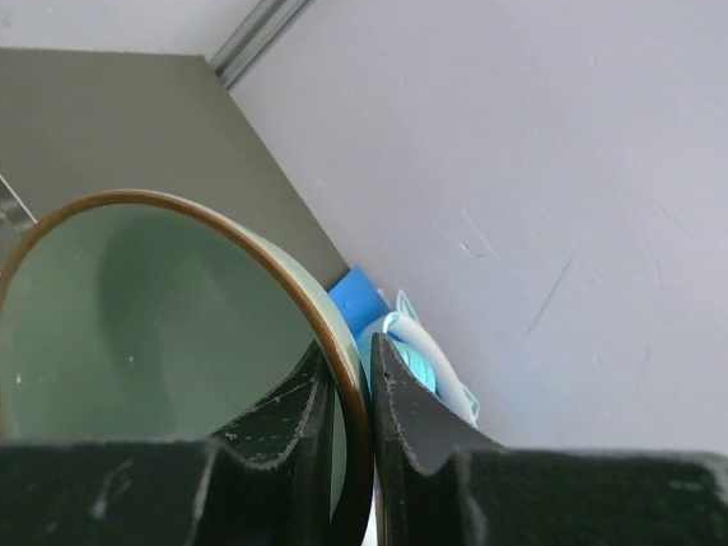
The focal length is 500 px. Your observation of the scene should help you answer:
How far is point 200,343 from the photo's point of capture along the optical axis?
157 millimetres

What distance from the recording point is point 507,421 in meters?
0.608

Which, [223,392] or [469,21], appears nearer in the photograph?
[223,392]

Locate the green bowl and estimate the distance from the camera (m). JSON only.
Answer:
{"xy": [139, 321], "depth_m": 0.147}

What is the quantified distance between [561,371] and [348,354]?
50.9 cm

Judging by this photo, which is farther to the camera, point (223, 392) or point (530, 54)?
point (530, 54)

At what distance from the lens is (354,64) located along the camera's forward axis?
53.5 cm

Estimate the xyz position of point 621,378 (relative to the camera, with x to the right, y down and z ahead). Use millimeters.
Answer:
(280, 115, 536)

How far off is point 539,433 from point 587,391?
0.084 meters

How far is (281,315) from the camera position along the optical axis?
151 millimetres

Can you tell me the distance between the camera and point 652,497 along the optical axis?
32mm

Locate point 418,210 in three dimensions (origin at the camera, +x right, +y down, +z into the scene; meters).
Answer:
(0.061, -0.070, 0.562)

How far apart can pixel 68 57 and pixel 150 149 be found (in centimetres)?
9.5

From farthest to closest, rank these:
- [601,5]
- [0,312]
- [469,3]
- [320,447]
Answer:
[469,3] > [601,5] > [0,312] > [320,447]

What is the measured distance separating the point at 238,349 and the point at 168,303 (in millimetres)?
26

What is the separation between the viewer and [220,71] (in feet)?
1.896

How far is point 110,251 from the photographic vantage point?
130 millimetres

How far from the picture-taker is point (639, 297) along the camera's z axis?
500 millimetres
